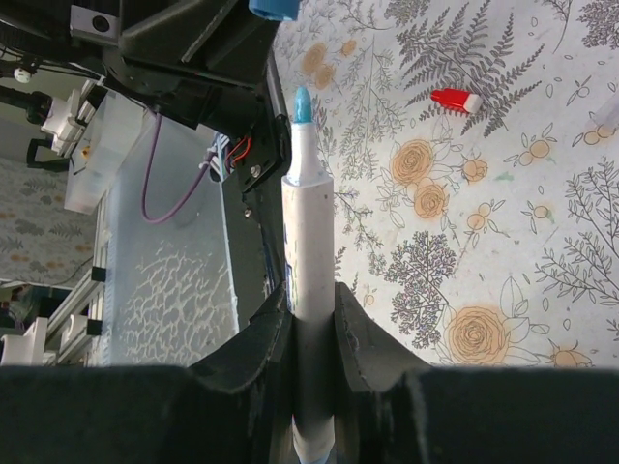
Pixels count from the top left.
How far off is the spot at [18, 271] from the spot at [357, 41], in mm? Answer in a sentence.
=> The estimated distance from the spot at [18, 271] to the spot at [357, 41] is 2134 millimeters.
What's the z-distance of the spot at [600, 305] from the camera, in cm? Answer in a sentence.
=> Along the camera's viewing axis, the spot at [600, 305] is 22.1 centimeters out.
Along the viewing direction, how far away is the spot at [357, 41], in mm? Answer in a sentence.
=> Seen from the camera, the spot at [357, 41] lies at a depth of 433 millimeters.
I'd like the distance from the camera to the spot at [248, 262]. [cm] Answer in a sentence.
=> The range from the camera to the spot at [248, 262] is 46.3 centimeters.
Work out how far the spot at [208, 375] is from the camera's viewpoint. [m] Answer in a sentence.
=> The z-distance from the camera to the spot at [208, 375] is 0.069 meters.
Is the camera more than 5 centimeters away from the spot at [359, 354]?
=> yes
